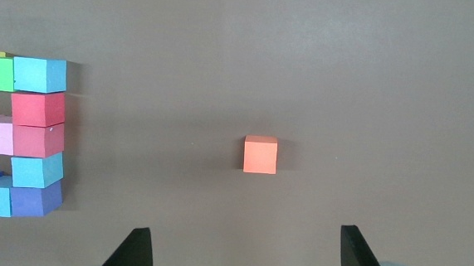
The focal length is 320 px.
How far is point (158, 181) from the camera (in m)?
0.674
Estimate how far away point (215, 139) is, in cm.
66.0
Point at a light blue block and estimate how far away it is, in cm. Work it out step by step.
Location: (31, 172)
Endpoints: (36, 158), (39, 188)
Span in pixels = sqrt((39 - 36)^2 + (188 - 158)^2) = 30 px
Actual span ≈ 5.8 cm
Depth = focal length * actual span / span in pixels = 320 * 5.8 / 30 = 61.9 cm
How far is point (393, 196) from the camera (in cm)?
68.0
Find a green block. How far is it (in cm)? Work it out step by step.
Location: (6, 62)
Endpoints: (7, 57), (7, 91)
Span in pixels = 91 - 57 = 34 px
Actual span ≈ 6.2 cm
Depth = focal length * actual span / span in pixels = 320 * 6.2 / 34 = 58.4 cm
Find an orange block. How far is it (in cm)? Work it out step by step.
Location: (261, 147)
Endpoints: (244, 153), (276, 155)
Span in pixels = sqrt((276 - 244)^2 + (155 - 153)^2) = 32 px
Actual span ≈ 6.1 cm
Depth = focal length * actual span / span in pixels = 320 * 6.1 / 32 = 61.0 cm
